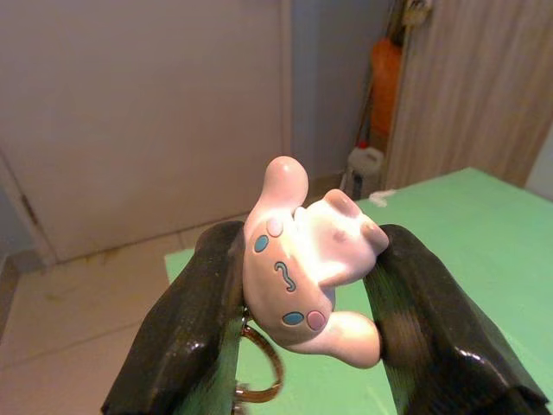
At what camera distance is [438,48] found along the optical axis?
32.62 inches

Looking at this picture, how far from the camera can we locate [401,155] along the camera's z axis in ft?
3.312

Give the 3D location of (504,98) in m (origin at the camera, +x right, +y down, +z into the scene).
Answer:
(0.466, -0.225, 0.720)

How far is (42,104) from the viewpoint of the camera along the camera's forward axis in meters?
0.870

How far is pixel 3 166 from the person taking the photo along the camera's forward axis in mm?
901

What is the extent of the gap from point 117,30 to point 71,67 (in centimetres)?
14.7

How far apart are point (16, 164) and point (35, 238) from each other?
232 millimetres

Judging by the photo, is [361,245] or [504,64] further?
[504,64]

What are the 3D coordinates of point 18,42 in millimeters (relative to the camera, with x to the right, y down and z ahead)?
(-599, -380, 806)

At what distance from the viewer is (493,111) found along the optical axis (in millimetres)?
745

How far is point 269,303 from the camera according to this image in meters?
0.074

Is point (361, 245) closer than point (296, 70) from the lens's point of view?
Yes

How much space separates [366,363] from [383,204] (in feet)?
1.699

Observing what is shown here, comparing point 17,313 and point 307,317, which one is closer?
point 307,317

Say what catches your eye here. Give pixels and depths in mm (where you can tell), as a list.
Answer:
- brass ring (260, 381)
- white cartoon-dog keychain charm (307, 272): 74 mm

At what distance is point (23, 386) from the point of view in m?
0.806

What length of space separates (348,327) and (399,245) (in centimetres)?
2.2

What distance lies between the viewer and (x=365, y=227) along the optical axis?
0.078m
